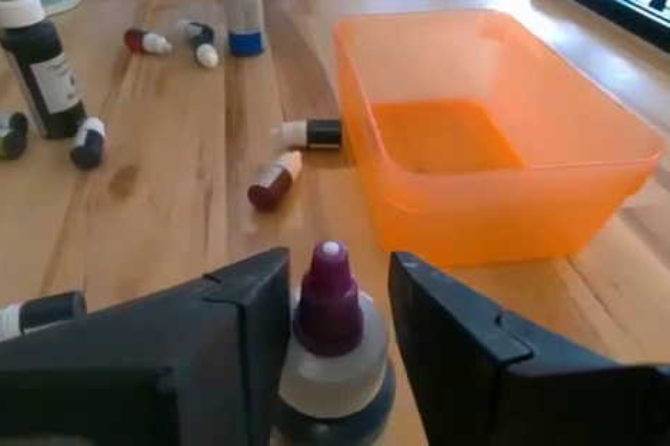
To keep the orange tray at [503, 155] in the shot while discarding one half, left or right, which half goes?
Left
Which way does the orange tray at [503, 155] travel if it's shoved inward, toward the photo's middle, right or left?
Left
